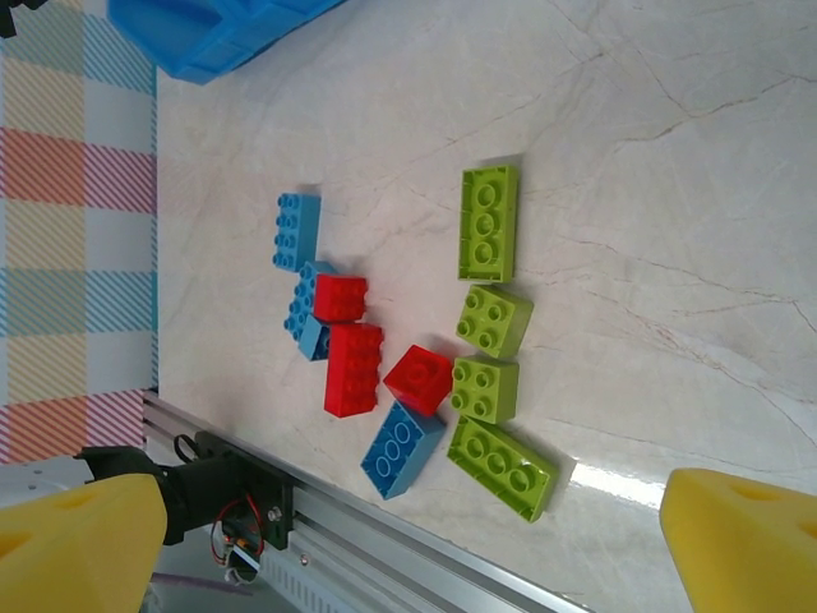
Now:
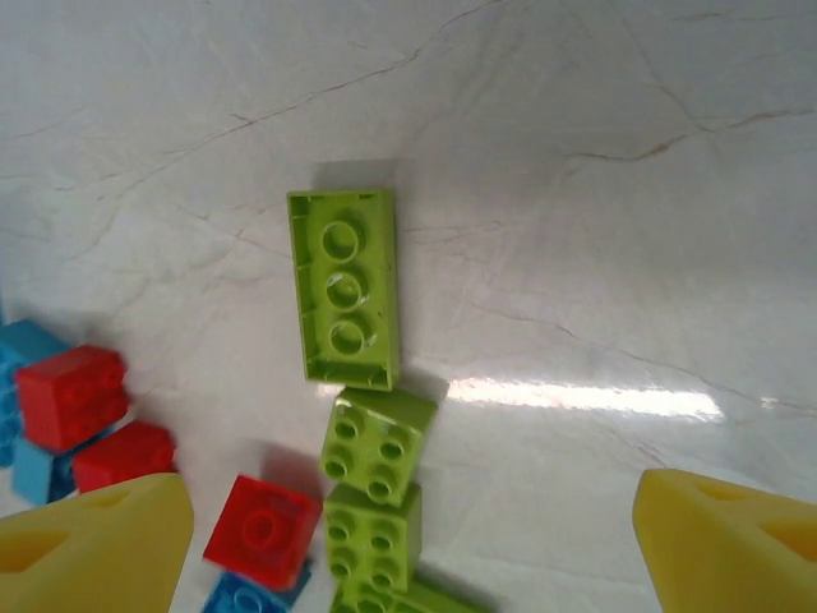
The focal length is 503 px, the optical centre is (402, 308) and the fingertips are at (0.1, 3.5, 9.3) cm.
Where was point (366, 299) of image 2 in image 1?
[497, 231]
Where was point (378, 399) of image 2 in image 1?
[494, 287]
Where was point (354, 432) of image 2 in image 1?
[475, 303]
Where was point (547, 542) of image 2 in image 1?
[596, 409]
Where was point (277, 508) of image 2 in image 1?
[429, 364]
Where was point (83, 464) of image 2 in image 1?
[334, 335]
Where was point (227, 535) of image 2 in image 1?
[398, 374]
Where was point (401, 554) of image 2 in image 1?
[494, 394]
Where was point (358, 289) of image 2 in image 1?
[492, 223]
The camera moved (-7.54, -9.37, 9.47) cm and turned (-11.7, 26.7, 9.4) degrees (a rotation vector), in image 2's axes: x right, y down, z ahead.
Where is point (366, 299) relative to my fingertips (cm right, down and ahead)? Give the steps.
Same point in image 1: (497, 231)
Lens distortion: small
With the camera's turn undone = (497, 231) rotated by (11.7, -26.7, -9.4) degrees = (232, 120)
Parallax in y = 120 - 299 = -179 px
Pixels from centre = 120 - 308 = -188 px
Depth = (focal length * move down - pixels from centre * move ahead) / parallax = (503 * (-9.37) - (-188) * 9.47) / (-179) = (-4713.11 - (-1780.36)) / (-179) = -2932.75 / (-179) = 16.4 cm
Right of the camera = (x - centre x) * depth / focal length = (366 - 402) * 16.4 / 503 = -1.2 cm
Down from the camera = (y - centre y) * depth / focal length = (299 - 308) * 16.4 / 503 = -0.3 cm
From the fingertips = (right, down, depth) - fingertips = (-1.2, -0.3, 16.4) - (0.1, 3.5, 9.3) = (-1.3, -3.8, 7.1) cm
Would the fingertips close on that exact spot? no
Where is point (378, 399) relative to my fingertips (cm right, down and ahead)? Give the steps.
Same point in image 1: (494, 287)
Lens distortion: small
With the camera's turn undone = (494, 287) rotated by (11.7, -26.7, -9.4) degrees = (240, 183)
Parallax in y = 183 - 399 = -216 px
Pixels from centre = 183 - 308 = -125 px
Depth = (focal length * move down - pixels from centre * move ahead) / parallax = (503 * (-9.37) - (-125) * 9.47) / (-216) = (-4713.11 - (-1183.75)) / (-216) = -3529.36 / (-216) = 16.3 cm
Right of the camera = (x - centre x) * depth / focal length = (378 - 402) * 16.3 / 503 = -0.8 cm
Down from the camera = (y - centre y) * depth / focal length = (399 - 308) * 16.3 / 503 = 2.9 cm
From the fingertips = (right, down, depth) - fingertips = (-0.8, 2.9, 16.3) - (0.1, 3.5, 9.3) = (-0.9, -0.6, 7.0) cm
Would the fingertips close on that exact spot? no
